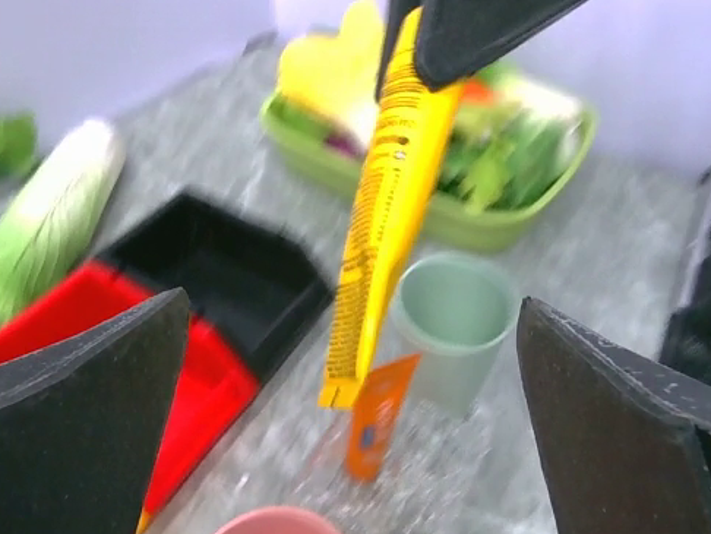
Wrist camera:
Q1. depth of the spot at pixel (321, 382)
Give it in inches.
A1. The photo places the spot at pixel (321, 382) at a depth of 20.2 in.

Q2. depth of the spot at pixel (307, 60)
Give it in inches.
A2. The photo places the spot at pixel (307, 60) at a depth of 23.3 in.

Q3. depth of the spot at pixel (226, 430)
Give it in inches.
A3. The photo places the spot at pixel (226, 430) at a depth of 18.8 in.

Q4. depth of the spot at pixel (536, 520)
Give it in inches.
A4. The photo places the spot at pixel (536, 520) at a depth of 17.1 in.

